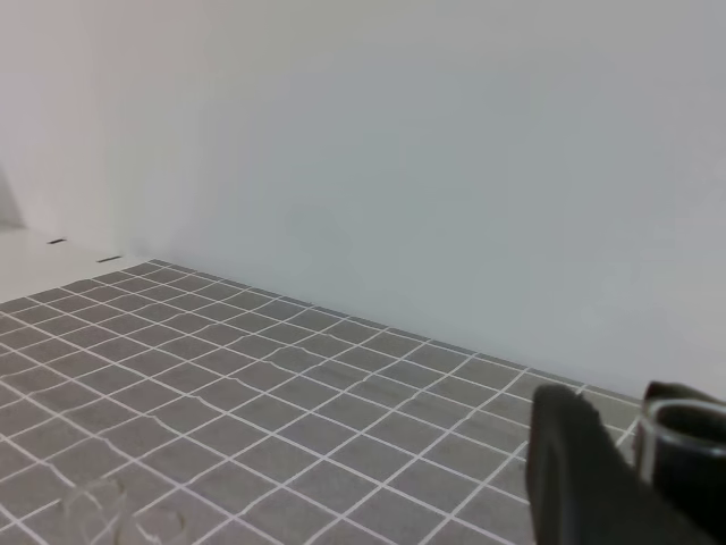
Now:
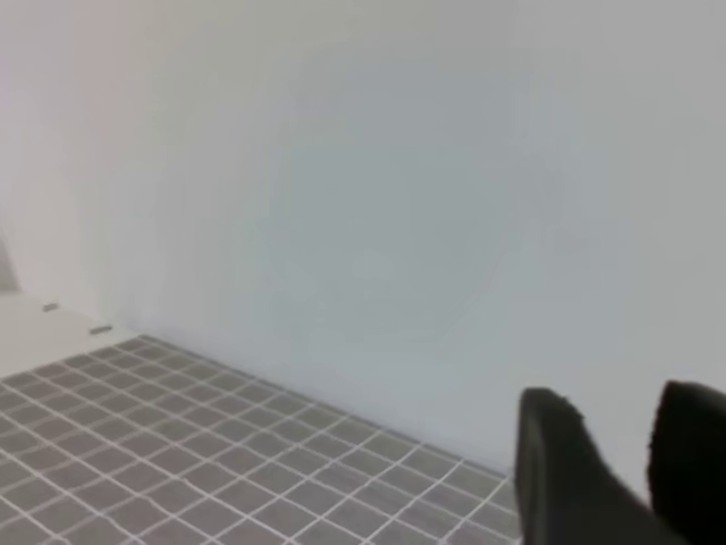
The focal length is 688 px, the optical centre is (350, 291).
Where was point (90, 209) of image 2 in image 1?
[88, 122]
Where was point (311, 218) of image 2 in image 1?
[334, 95]
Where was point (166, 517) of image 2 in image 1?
[175, 436]
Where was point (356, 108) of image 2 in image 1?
out of view
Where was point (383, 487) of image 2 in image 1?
[435, 399]
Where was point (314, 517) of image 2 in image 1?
[353, 432]
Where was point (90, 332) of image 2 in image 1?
[97, 261]
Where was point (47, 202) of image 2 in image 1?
[43, 121]
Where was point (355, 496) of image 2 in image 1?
[401, 409]
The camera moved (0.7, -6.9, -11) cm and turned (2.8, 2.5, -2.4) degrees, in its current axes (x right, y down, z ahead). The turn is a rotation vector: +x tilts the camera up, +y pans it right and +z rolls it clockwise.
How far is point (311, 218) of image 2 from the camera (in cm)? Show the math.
Match in image 1: (334, 95)
Lens distortion: small
Without the rotation = (334, 95) rotated by (-2.8, -2.5, 2.4) degrees = (312, 129)
Disparity in y = 129 − 218 = -89 px
Pixels from centre = 129 − 291 = -162 px
Depth = (focal length × move down − pixels from centre × move ahead) ÷ disparity = (688 × (-6.9) − (-162) × (-11)) ÷ (-89) = (-4747.2 − 1782) ÷ (-89) = -6529.2 ÷ (-89) = 73.4 cm
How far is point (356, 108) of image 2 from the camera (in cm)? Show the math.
Match in image 1: out of view, so can't triangulate
Depth by eye ≈ 67.4 cm
